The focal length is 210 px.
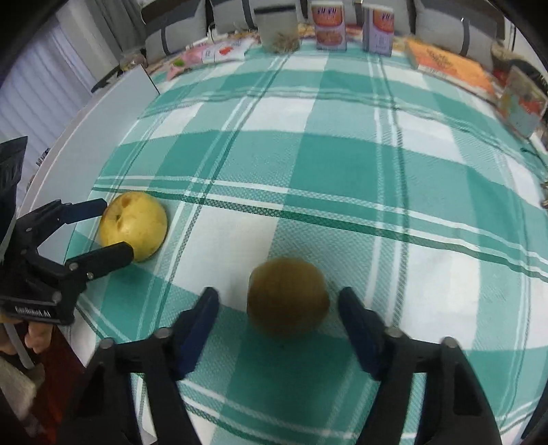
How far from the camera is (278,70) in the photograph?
27.2 centimetres

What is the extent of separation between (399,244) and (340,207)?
0.05m

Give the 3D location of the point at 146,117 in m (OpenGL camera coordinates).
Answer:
(-0.259, 0.231, -0.308)

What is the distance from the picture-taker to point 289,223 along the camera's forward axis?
160 mm

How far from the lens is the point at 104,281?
0.17m

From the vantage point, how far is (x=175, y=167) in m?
0.21

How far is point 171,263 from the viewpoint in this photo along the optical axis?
0.17 m

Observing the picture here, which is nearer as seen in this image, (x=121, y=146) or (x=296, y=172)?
(x=296, y=172)

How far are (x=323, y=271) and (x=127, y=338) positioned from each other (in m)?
0.19

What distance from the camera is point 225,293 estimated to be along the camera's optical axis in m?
0.15

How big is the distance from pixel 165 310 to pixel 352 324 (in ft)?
0.47

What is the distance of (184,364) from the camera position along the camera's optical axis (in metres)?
0.06

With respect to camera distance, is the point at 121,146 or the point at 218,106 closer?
the point at 218,106

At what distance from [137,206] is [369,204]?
187 millimetres

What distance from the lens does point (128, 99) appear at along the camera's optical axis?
0.906 ft

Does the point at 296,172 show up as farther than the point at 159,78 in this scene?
No

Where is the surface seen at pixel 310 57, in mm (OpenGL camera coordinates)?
(62, 331, -284)

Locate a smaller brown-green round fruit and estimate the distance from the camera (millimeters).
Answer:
(287, 304), 99 millimeters
